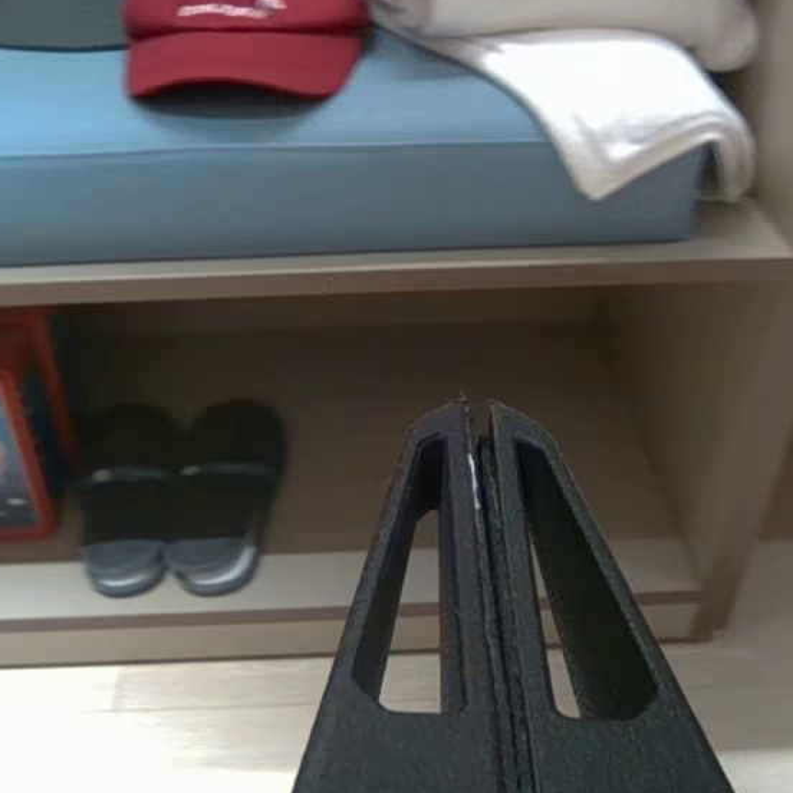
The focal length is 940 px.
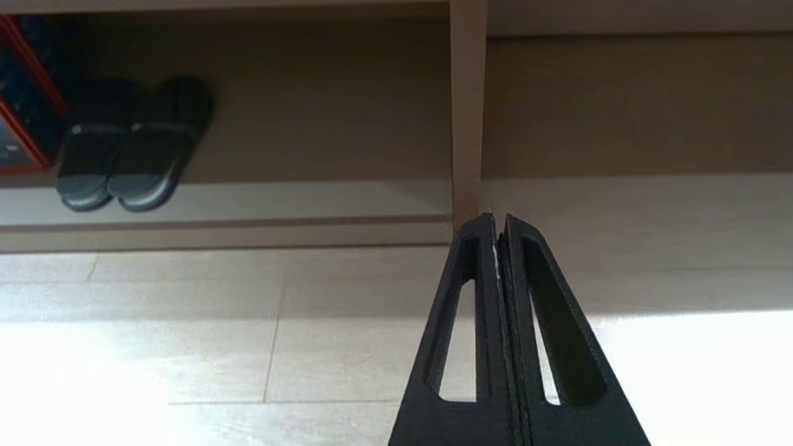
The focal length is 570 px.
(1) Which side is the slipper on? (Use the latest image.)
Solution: Left.
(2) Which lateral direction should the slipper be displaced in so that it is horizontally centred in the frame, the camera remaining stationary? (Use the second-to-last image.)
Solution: Right.
